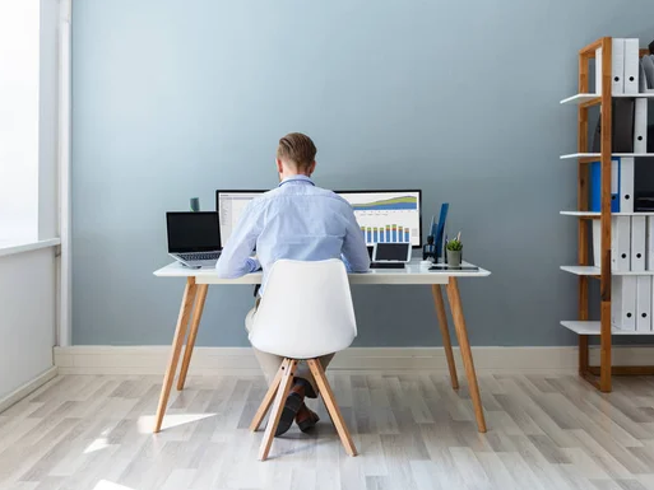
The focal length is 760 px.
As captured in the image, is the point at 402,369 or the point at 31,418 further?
the point at 402,369

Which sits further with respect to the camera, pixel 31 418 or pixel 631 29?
pixel 631 29

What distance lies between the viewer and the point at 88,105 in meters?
4.29

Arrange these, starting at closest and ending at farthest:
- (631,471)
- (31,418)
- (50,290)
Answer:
(631,471) < (31,418) < (50,290)

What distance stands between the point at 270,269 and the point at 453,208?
1739 mm

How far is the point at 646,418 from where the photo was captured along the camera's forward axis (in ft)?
11.5

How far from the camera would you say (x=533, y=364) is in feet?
14.3

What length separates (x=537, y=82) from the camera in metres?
4.29

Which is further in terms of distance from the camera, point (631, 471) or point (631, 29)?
point (631, 29)

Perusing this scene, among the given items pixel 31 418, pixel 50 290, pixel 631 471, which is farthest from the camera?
pixel 50 290

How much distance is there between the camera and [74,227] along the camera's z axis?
171 inches

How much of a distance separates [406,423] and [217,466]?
950 millimetres

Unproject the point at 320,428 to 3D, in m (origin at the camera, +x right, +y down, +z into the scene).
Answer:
(-0.03, 0.81, 3.35)

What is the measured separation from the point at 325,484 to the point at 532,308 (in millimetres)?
2103

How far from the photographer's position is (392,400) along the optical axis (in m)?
3.80

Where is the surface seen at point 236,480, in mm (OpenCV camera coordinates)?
(-324, 843, 2720)

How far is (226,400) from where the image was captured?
12.5 feet

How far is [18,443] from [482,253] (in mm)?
2590

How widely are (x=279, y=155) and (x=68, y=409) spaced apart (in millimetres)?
1610

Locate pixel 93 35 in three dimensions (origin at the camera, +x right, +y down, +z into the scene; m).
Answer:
(-1.31, -1.18, 4.27)

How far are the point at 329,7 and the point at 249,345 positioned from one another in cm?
197

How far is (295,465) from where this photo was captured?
2877 mm

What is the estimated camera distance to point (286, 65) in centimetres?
427
